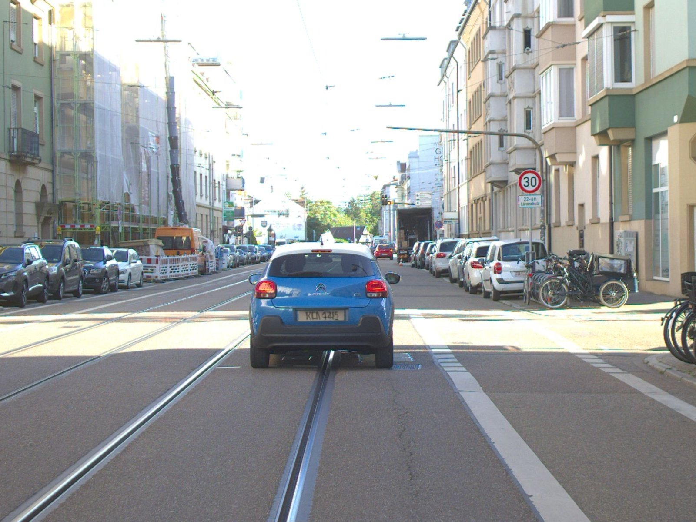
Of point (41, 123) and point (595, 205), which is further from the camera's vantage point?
point (41, 123)

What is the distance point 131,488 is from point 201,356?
422 inches

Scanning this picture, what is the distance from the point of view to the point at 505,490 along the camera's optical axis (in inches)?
360

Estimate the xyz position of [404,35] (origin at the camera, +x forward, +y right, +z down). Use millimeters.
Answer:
(53576, 2038, -8053)

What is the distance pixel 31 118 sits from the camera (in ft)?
185

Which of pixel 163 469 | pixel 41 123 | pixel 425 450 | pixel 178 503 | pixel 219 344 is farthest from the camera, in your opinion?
pixel 41 123

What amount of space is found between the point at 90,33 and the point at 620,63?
94.7ft

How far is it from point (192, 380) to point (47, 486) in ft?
23.1

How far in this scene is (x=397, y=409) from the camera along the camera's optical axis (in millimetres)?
13559

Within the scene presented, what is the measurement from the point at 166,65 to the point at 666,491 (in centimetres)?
7128

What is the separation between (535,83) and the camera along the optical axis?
61.4 metres

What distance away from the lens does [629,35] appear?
39.1m

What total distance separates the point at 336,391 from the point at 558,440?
4661mm

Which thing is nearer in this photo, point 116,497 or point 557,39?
point 116,497

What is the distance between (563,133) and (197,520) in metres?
44.3

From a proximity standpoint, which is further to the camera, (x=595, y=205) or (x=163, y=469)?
(x=595, y=205)

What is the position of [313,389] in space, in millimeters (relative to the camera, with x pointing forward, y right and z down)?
(15425, -353, 1316)

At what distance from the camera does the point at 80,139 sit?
64804 mm

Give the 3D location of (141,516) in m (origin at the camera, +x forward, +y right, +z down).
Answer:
(8.34, -1.15, 1.42)

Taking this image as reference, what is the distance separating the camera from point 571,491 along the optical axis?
918cm

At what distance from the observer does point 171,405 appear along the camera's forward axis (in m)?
14.0

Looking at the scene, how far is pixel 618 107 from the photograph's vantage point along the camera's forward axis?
39656 millimetres

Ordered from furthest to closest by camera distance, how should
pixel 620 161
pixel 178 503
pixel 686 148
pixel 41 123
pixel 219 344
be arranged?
pixel 41 123
pixel 620 161
pixel 686 148
pixel 219 344
pixel 178 503
